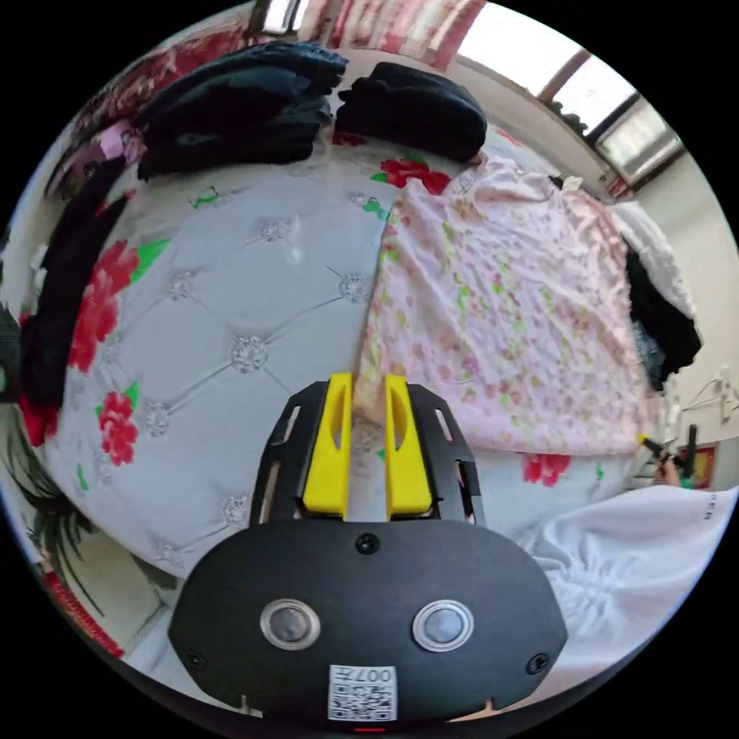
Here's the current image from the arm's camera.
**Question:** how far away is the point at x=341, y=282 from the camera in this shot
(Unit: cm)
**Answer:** Roughly 23.5 centimeters from the viewpoint.

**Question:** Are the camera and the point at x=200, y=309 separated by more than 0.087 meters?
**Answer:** Yes

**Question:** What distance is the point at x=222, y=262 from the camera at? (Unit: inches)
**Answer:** The depth is 8.3 inches.

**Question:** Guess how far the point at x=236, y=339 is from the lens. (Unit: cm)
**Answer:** Estimated at 20.1 centimeters.

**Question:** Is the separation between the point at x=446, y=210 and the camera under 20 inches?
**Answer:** Yes

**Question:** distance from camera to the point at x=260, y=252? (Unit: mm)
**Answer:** It's roughly 223 millimeters from the lens.

